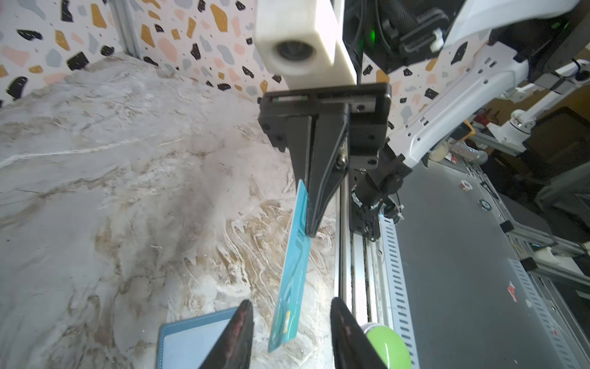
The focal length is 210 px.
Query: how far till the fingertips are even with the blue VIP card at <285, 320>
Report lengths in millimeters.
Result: 19 mm
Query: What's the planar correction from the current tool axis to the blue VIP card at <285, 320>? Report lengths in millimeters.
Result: left 2 mm, down 33 mm
